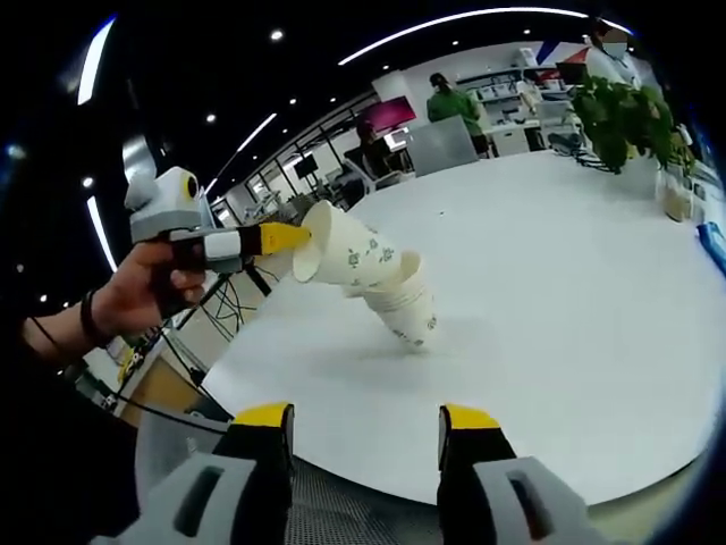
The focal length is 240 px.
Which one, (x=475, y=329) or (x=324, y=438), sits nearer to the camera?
(x=324, y=438)

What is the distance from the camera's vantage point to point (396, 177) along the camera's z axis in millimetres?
2059

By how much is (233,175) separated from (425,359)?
5.978m

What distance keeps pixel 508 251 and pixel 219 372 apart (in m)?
0.657

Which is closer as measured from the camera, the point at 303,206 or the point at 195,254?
the point at 195,254

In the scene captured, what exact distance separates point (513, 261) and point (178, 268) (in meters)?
0.429

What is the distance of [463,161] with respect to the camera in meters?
1.283

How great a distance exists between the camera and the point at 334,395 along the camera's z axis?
28.5 centimetres

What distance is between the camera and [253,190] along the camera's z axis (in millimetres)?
4776

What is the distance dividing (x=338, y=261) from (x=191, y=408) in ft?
3.137

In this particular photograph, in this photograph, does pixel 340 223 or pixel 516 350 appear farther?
pixel 516 350

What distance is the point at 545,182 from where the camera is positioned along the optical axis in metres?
0.475

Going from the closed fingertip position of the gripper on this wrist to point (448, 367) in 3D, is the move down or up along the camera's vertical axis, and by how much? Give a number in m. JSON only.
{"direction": "down", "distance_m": 0.033}

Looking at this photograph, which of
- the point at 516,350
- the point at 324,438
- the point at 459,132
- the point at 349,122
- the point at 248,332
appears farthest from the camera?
the point at 349,122

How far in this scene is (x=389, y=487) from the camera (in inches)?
6.35

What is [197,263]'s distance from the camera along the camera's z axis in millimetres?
172

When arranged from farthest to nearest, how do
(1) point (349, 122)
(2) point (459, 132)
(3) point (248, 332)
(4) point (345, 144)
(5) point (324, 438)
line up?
(4) point (345, 144) → (1) point (349, 122) → (2) point (459, 132) → (3) point (248, 332) → (5) point (324, 438)

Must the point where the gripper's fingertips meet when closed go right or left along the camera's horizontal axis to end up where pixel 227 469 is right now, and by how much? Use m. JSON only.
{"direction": "left", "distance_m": 0.053}

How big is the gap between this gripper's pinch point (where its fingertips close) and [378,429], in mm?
133

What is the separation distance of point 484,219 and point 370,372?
401mm

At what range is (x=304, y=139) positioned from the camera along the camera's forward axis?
14.194ft

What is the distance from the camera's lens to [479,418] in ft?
0.282

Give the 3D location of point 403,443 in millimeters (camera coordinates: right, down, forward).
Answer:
(38, 152, 196)

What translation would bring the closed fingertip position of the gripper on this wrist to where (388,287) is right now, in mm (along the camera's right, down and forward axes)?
(11, -56, 95)

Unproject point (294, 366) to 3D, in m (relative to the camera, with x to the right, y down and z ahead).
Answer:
(-0.117, 0.129, 0.369)

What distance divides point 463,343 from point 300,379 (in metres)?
0.240

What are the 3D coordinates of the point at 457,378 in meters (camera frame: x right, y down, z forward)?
(0.099, 0.096, 0.227)
